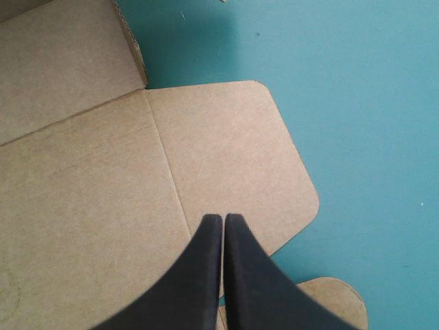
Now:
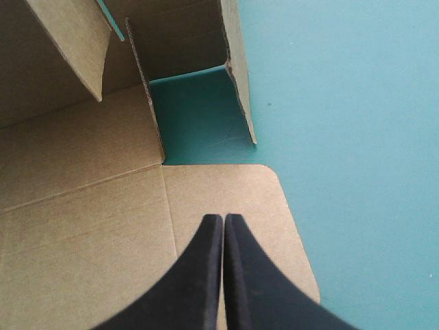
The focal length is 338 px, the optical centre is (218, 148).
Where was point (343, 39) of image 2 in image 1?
out of view
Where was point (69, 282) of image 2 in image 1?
[63, 215]
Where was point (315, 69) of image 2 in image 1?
out of view
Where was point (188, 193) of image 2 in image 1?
[176, 116]
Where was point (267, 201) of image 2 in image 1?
[260, 115]
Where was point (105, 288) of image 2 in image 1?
[102, 217]
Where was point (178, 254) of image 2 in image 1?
[172, 176]
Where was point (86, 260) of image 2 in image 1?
[78, 192]
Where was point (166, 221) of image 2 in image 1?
[157, 146]
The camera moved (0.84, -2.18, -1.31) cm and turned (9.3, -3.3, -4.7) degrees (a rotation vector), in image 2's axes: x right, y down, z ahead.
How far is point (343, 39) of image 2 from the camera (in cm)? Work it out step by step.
In image 1: out of view, so can't triangulate
Depth by eye ~ 34.3 cm
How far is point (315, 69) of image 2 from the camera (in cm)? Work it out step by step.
In image 1: out of view, so can't triangulate
Depth by eye ~ 33.2 cm
